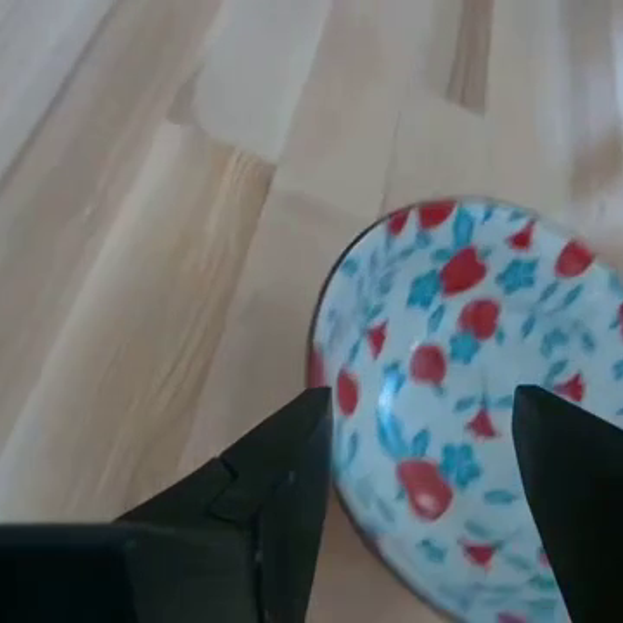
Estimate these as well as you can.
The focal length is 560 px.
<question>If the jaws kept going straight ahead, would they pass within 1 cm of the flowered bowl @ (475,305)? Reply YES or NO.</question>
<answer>NO</answer>
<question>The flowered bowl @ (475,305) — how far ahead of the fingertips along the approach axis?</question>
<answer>9 cm</answer>
